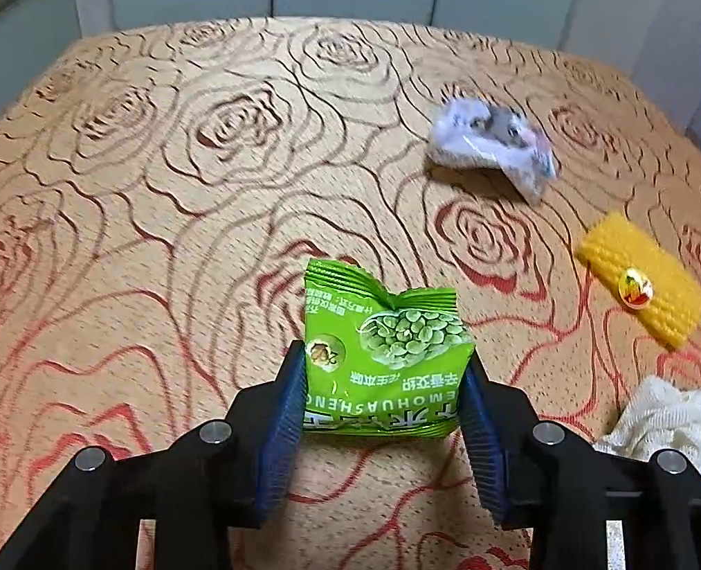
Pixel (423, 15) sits 816 mm from the camera.
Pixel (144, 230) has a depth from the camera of 192 mm.
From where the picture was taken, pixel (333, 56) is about 323 mm away.
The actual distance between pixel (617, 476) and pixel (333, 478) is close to 93 mm.
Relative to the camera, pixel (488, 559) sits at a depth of 116 mm.
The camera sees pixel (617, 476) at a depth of 64 mm.
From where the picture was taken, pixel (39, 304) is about 160 mm away.
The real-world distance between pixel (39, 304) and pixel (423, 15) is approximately 950 mm.
